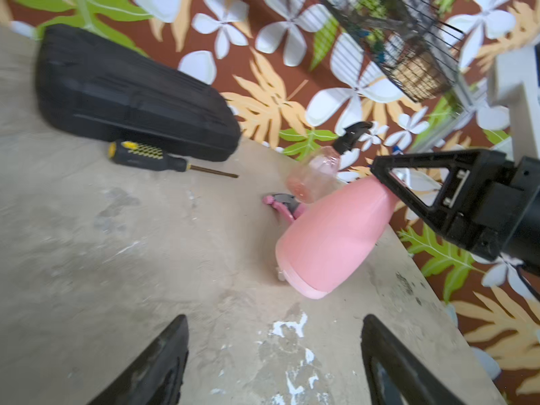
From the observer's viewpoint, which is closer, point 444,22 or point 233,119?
point 233,119

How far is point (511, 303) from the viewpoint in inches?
21.36

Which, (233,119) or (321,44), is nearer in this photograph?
(233,119)

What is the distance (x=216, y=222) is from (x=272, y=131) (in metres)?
0.349

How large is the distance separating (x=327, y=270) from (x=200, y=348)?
0.139 metres

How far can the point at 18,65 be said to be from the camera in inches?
11.41

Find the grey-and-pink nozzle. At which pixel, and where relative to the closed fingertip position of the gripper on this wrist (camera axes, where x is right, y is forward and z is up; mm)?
[285, 203], offset (26, 328, 48)

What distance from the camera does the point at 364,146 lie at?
0.718m

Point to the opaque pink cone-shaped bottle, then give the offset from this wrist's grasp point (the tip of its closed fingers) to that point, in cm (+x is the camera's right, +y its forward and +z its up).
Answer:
(332, 231), offset (6.0, 12.8, 2.3)

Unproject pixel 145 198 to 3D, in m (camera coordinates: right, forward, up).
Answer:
(-0.148, 0.276, 0.005)

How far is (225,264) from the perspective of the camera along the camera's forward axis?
0.929 feet

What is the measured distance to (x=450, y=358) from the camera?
45.5cm

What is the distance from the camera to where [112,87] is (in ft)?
0.845

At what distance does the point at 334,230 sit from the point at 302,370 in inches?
6.15

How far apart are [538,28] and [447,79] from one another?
10.22 inches

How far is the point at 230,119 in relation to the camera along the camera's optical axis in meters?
0.384

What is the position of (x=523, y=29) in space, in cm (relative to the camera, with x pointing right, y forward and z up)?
(64.7, 55.2, 41.2)

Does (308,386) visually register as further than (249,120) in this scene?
No

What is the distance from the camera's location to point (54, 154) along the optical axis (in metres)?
0.245
